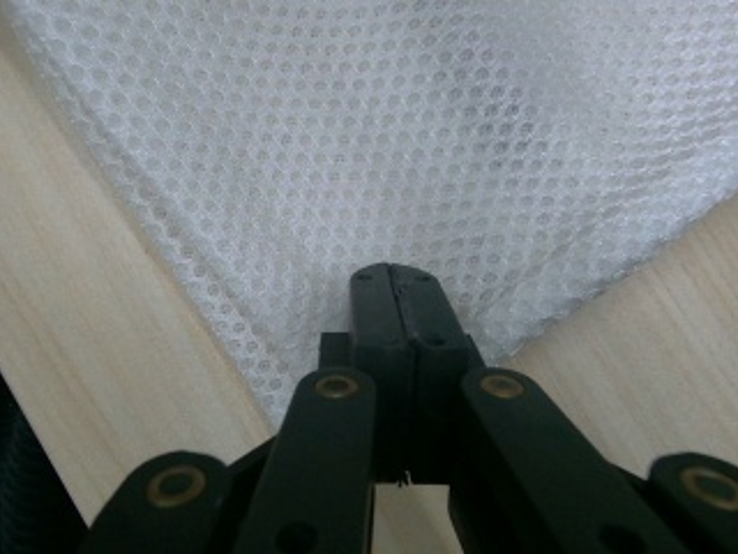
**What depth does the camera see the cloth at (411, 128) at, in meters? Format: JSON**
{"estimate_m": 0.116}

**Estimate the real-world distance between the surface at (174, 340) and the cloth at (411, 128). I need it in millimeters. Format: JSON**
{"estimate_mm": 74}

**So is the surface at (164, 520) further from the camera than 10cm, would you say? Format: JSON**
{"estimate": false}

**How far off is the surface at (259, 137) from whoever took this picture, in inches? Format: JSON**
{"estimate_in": 4.5}

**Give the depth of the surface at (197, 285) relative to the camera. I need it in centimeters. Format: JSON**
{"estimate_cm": 11.4}

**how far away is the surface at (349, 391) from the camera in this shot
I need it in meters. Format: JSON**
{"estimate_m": 0.063}

